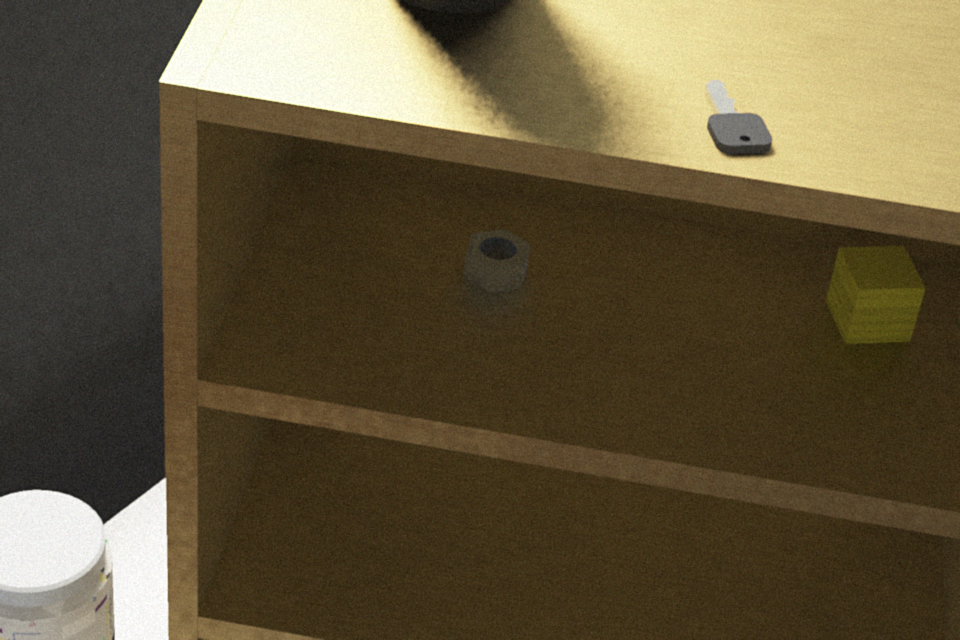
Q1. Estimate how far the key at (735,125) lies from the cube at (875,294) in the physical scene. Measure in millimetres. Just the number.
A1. 154

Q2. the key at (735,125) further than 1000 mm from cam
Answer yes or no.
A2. no

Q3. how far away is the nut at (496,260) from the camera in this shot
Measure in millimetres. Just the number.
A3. 883

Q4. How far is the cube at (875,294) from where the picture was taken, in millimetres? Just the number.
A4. 866

